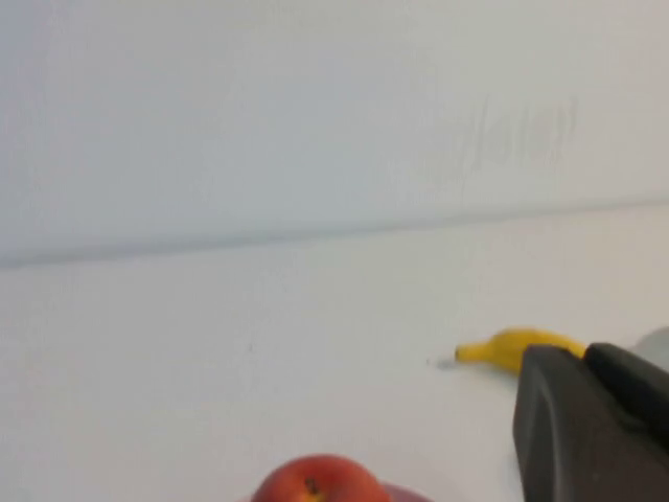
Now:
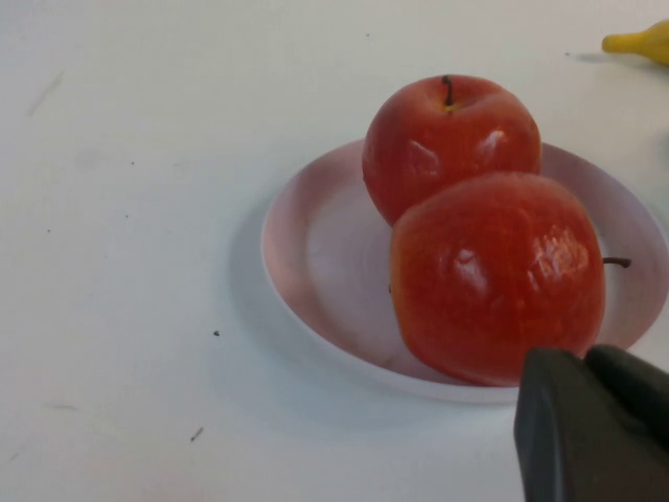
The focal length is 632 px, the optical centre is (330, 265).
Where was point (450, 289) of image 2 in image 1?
out of view
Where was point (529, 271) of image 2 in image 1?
out of view
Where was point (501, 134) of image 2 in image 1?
out of view
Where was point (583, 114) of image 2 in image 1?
[444, 430]
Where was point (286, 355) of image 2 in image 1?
out of view
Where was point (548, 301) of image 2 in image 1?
out of view
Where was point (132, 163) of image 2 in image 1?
out of view
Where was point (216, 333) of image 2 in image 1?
out of view
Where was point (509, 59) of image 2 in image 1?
[377, 368]
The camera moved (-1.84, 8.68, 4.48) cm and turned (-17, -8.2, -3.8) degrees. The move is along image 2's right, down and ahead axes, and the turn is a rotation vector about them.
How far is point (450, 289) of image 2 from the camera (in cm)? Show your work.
Match in image 1: out of view, so can't triangulate
Depth ≈ 21.3 cm
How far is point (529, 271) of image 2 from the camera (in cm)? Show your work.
Match in image 1: out of view, so can't triangulate
Depth ≈ 20.3 cm
